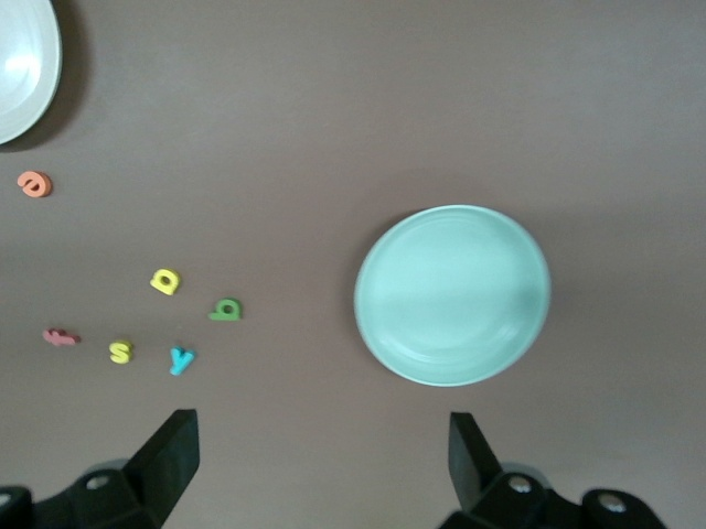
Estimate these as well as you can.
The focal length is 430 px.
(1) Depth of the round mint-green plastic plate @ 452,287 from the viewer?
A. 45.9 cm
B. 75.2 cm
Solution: A. 45.9 cm
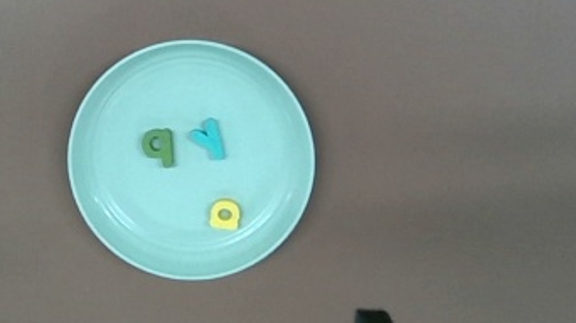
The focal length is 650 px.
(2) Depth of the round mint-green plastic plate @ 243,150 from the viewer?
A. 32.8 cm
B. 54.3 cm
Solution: B. 54.3 cm
